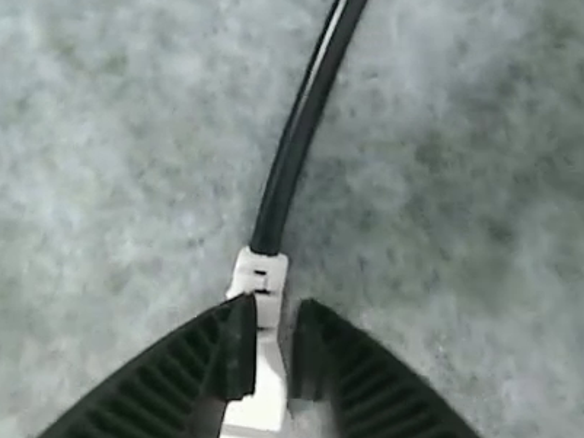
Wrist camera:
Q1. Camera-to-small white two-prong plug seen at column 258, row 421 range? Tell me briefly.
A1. Roughly 12.9 centimeters from the viewpoint.

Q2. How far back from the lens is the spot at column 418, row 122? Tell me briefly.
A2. Approximately 11.5 centimeters.

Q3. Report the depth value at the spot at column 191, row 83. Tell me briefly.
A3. About 11.5 centimeters from the camera.

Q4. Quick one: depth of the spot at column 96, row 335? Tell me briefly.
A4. That's 13.3 centimeters.

